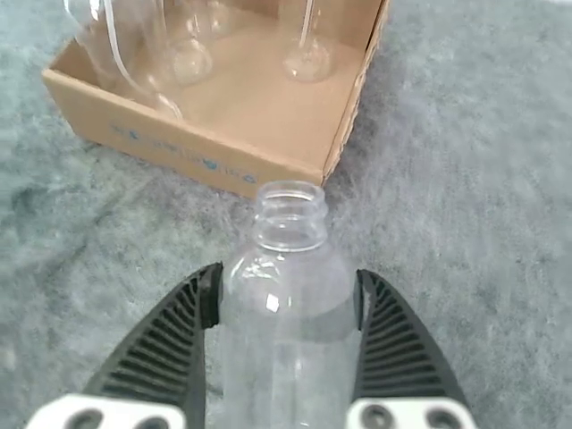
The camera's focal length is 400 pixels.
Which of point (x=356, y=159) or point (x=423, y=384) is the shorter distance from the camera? point (x=423, y=384)
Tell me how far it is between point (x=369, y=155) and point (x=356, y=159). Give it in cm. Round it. approximately 1 cm
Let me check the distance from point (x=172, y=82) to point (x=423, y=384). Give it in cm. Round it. approximately 29 cm
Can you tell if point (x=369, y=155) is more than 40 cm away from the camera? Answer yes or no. no
